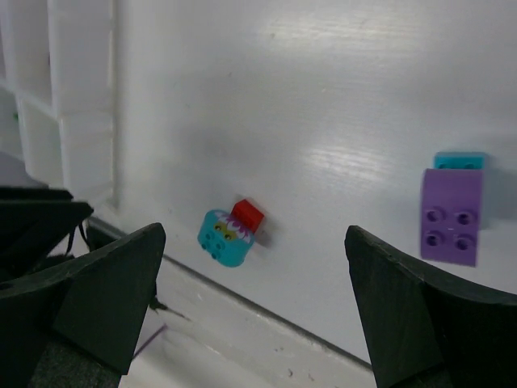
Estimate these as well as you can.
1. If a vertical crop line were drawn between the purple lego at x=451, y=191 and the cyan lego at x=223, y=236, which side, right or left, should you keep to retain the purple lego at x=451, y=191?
right
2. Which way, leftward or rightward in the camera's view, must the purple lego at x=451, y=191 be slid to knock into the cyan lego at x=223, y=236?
leftward
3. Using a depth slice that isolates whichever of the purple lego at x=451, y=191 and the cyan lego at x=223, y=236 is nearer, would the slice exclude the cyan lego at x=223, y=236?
yes
